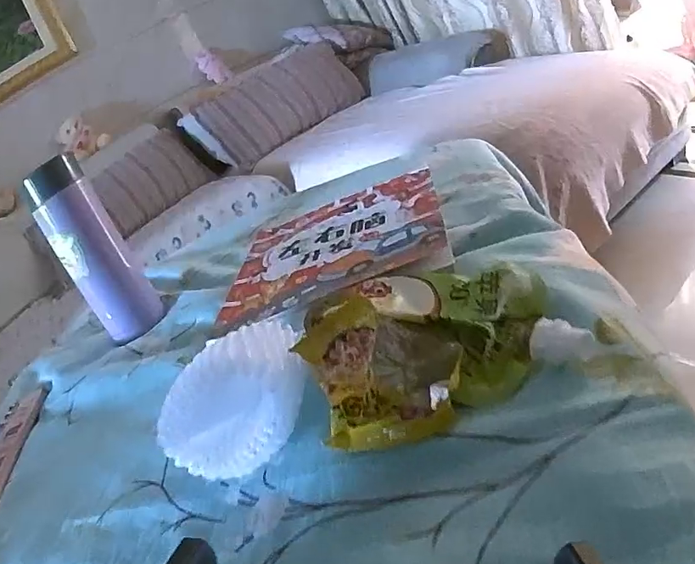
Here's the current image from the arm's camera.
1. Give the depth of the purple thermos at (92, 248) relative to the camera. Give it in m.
Roughly 0.443 meters.
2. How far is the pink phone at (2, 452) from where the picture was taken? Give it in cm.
Roughly 40.7 centimeters.
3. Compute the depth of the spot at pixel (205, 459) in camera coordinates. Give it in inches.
Roughly 9.4 inches.
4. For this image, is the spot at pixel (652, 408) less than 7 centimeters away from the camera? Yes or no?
No.
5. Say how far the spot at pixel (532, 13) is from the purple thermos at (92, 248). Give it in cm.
Roughly 191.8 centimeters.
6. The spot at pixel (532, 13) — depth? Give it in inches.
Roughly 69.6 inches.
